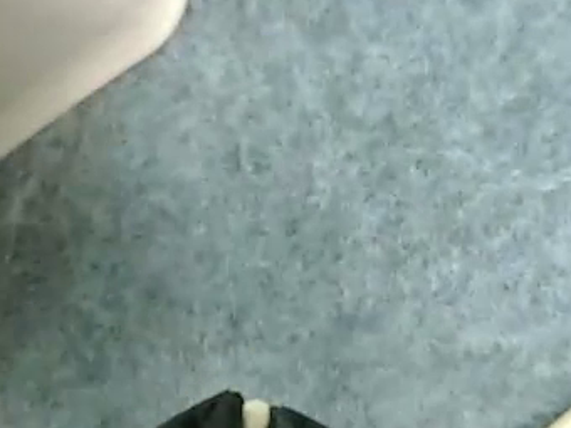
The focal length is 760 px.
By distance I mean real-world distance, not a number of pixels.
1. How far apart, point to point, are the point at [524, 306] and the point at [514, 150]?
3.5 cm
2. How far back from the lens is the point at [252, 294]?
17.9 cm
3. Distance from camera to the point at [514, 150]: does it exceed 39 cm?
no
